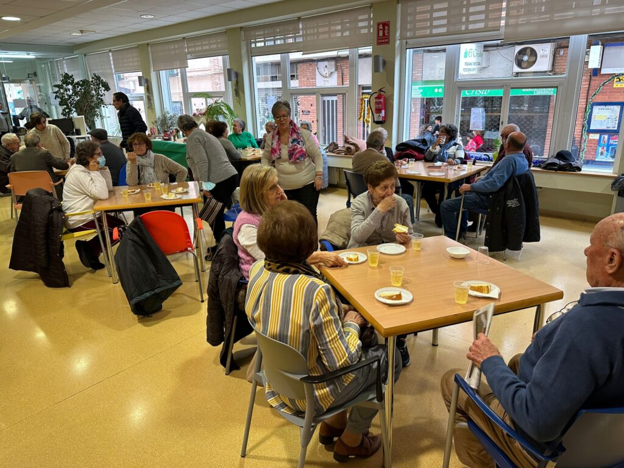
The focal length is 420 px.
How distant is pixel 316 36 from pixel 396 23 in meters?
1.55

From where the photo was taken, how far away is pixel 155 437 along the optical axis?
201 centimetres

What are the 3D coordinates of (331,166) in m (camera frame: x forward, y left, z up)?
(7.25, -0.34, 1.18)

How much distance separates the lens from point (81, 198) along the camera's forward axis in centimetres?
374

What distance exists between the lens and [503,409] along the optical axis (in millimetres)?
1396

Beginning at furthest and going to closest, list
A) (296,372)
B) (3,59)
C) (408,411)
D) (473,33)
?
(3,59)
(473,33)
(408,411)
(296,372)

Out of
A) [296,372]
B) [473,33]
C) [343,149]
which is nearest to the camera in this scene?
[296,372]

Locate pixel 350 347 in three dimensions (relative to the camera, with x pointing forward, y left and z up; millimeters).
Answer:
(1487, -136, -407)

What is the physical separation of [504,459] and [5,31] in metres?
10.0

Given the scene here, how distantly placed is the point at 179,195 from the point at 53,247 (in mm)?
1162

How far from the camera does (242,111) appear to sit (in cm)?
852

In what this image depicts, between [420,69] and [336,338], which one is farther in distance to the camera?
[420,69]

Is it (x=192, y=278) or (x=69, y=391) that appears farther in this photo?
(x=192, y=278)

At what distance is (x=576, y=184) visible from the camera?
5062mm

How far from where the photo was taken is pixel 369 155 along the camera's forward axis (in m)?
4.09

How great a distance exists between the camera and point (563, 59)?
5176 millimetres

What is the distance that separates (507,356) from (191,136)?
11.3 feet

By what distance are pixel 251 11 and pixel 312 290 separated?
7317 mm

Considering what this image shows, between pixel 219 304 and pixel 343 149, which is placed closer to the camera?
pixel 219 304

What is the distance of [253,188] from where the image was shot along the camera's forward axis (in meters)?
2.30

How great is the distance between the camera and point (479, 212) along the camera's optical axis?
4223mm

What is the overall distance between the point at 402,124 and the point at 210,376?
529cm

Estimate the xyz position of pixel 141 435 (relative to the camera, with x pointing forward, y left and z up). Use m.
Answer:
(2.03, 0.83, -0.98)
